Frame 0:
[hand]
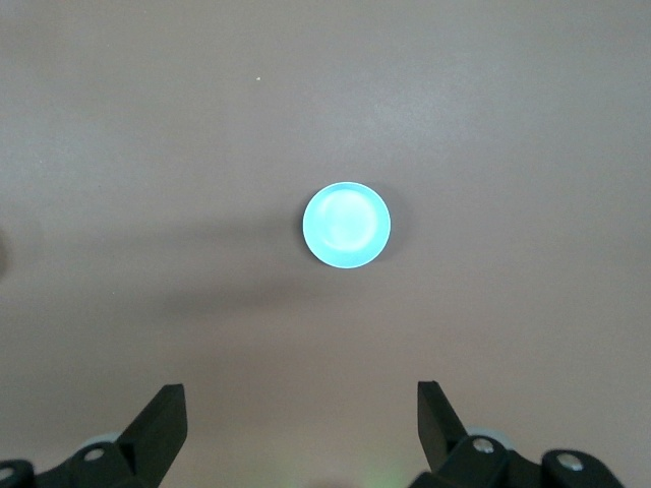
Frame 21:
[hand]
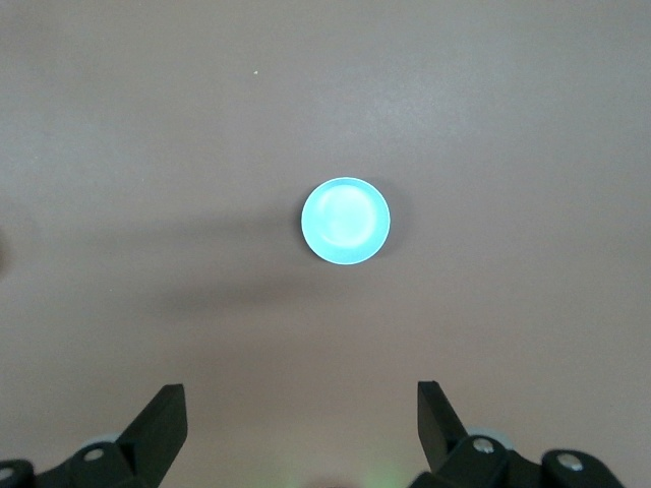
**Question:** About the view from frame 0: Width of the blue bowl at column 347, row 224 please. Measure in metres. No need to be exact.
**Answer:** 0.13 metres

